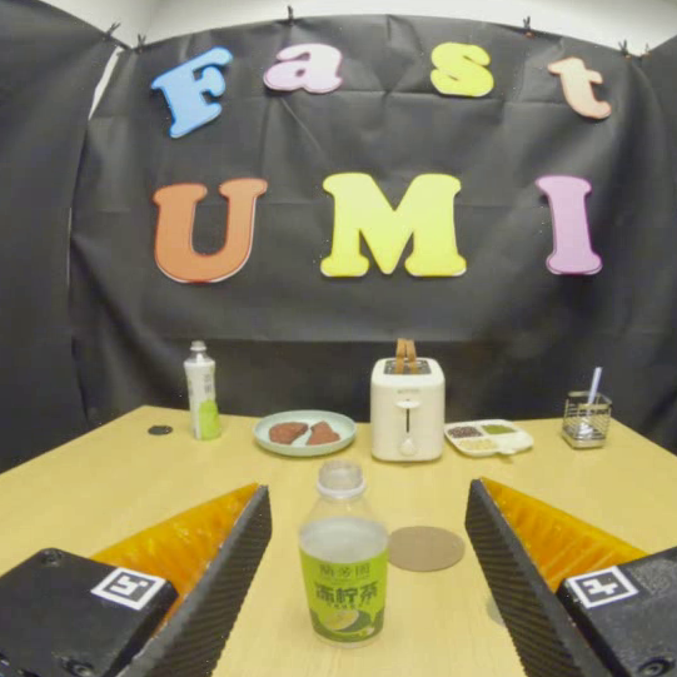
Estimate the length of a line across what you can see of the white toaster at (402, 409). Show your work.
Actual size ≈ 12.0 cm
Edges: (371, 409), (443, 409)
Size in pixels = 443 − 371 = 72 px
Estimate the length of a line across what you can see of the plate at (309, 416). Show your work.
Actual size ≈ 19.7 cm
Edges: (254, 432), (354, 432)
Size in pixels = 354 − 254 = 100 px
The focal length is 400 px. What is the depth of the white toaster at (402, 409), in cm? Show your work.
Depth = focal length × actual size / size in pixels = 400 × 12.0 / 72 = 66.7 cm
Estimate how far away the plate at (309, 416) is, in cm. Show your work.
Depth = focal length × actual size / size in pixels = 400 × 19.7 / 100 = 78.8 cm
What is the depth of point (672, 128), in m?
0.81
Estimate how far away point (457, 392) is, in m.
0.92
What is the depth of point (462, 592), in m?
0.30
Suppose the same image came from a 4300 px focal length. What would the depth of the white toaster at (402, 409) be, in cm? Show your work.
Depth = focal length × actual size / size in pixels = 4300 × 12.0 / 72 = 716.7 cm
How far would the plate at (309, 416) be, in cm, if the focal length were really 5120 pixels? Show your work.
Depth = focal length × actual size / size in pixels = 5120 × 19.7 / 100 = 1008.6 cm
